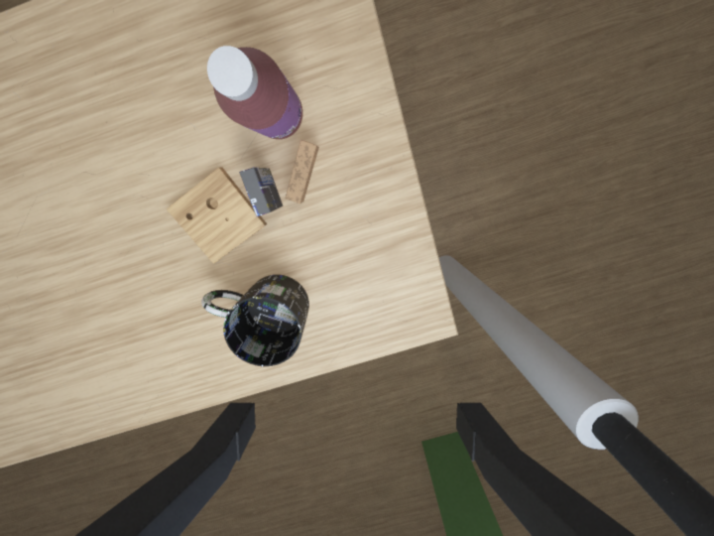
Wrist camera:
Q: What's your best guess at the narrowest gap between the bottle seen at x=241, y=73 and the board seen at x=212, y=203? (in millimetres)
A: ~60 millimeters
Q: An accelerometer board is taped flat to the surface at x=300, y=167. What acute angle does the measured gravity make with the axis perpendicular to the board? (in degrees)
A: ~0°
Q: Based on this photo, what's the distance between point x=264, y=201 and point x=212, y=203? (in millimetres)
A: ~100 millimeters
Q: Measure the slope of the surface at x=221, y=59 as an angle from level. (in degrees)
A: ~0°
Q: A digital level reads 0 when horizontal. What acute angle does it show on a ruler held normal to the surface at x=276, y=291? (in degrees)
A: ~1°
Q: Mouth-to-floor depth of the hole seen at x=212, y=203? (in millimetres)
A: ~11 millimeters
